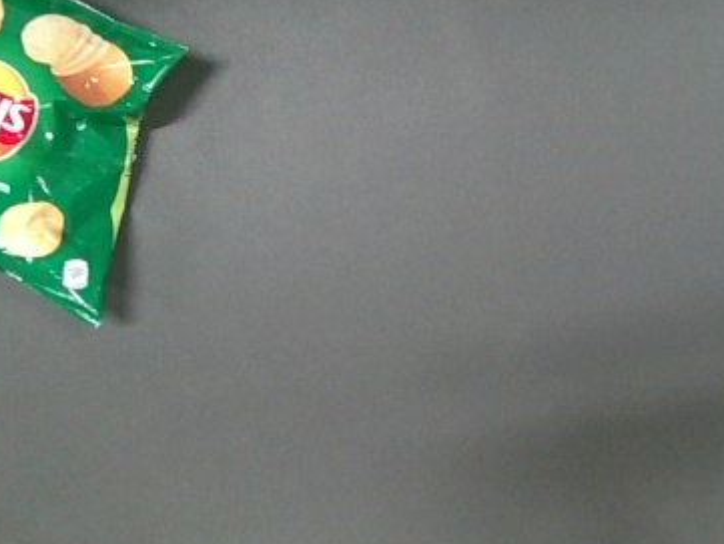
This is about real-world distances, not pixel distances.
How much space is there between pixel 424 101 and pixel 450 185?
61 millimetres

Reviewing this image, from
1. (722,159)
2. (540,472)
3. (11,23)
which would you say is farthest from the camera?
(540,472)

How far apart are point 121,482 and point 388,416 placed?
213mm

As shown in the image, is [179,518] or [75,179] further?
[179,518]

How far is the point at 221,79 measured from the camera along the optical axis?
1.850 feet

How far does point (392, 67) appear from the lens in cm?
55.2

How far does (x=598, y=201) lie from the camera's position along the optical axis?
0.55 m

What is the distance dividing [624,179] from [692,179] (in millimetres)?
49

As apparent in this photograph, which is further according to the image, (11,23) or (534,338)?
(534,338)

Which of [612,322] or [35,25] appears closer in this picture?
[35,25]

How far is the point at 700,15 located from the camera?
1.736 feet

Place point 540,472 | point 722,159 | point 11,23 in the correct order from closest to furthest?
point 11,23 → point 722,159 → point 540,472

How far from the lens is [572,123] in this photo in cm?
54.5

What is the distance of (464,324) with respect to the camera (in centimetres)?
56.8

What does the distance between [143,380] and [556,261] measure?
0.32 m

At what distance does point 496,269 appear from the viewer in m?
0.56

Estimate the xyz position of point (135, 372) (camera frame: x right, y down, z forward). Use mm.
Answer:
(-169, 76, 594)

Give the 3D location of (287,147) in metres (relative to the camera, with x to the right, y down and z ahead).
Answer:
(-0.051, -0.088, 0.565)

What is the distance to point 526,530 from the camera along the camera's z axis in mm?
581

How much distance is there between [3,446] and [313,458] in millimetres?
238

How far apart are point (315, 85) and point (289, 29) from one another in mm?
42

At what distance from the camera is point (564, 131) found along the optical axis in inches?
21.50

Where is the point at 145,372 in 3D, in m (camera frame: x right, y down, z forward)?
(-0.161, 0.076, 0.594)
